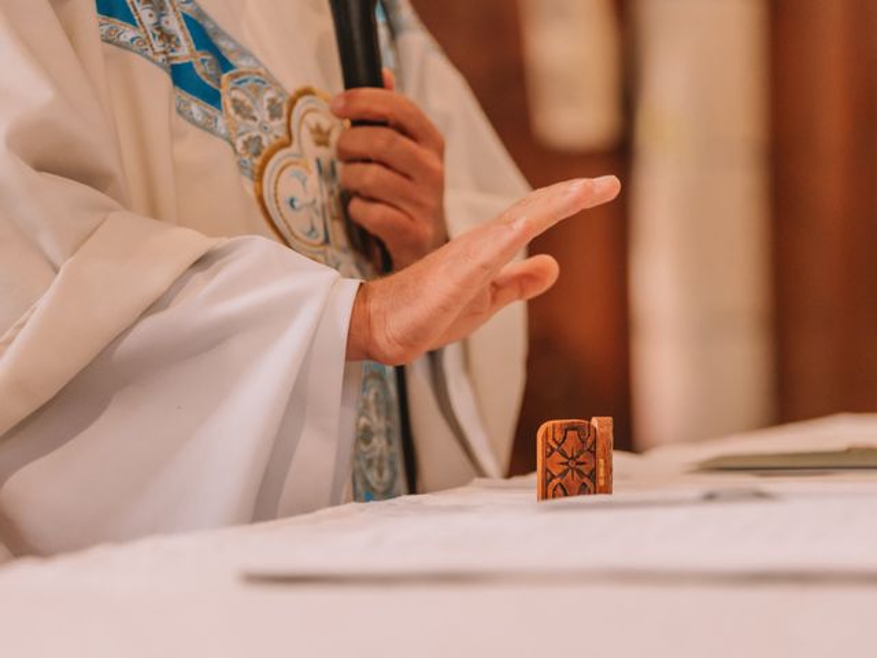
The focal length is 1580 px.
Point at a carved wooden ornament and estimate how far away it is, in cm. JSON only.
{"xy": [574, 458], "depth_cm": 99.2}
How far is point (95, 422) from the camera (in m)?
1.019
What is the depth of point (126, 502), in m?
1.018
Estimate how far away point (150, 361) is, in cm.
102.5
